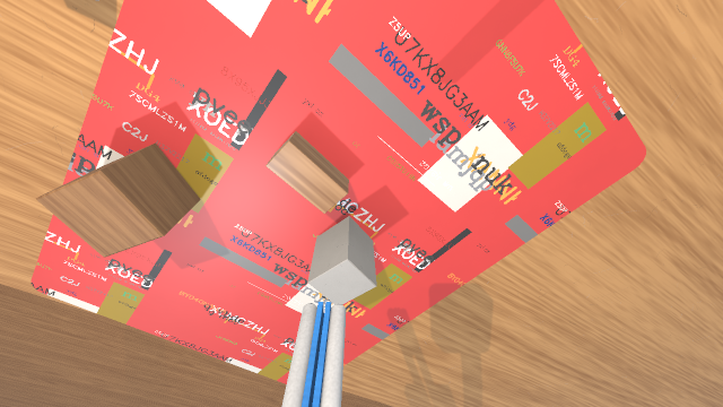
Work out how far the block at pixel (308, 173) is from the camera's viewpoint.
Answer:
0.174 metres
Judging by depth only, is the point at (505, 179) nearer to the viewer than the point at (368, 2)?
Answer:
no
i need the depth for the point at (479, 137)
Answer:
0.186 metres
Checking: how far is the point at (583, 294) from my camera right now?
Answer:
0.273 metres
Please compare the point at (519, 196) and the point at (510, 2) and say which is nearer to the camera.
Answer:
the point at (510, 2)
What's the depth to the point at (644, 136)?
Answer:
0.188 metres
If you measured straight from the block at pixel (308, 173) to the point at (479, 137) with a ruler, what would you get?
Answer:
0.120 metres
